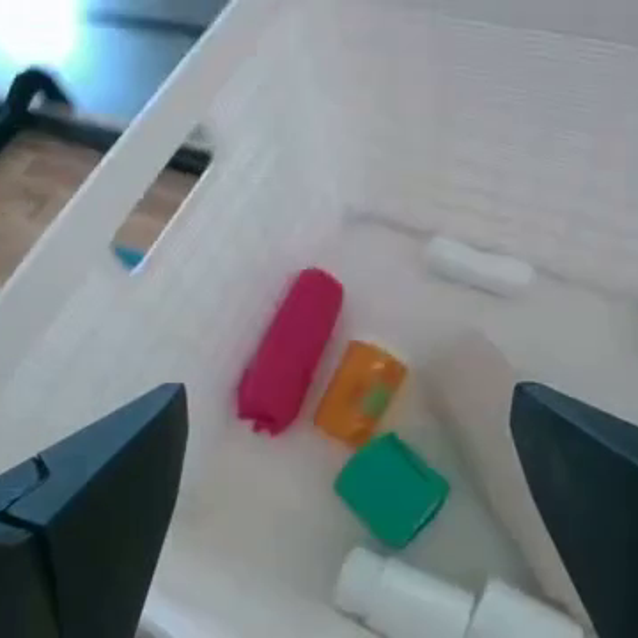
Q: If the camera had to face the white bin @ (630, 140) squarely, which way would it rotate, right or left?
A: right
Q: Suppose the gripper picks items starting from the bottom of the frame and working up. Which of the red tube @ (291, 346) or the white bottle @ (410, 605) does it pick second?
A: the red tube
Q: Judged from the camera's view, is the sentence 'the white bottle @ (410, 605) is not on the gripper's right' false or true?
A: false
Q: Suppose a coordinate system puts the white bottle @ (410, 605) at a lower x than the red tube. Toward which image side, left or right, does x increase?
A: left
Q: If this picture were rotated 90 degrees counterclockwise, which of the orange vial or the white bottle @ (410, 605) would be further left?
A: the orange vial
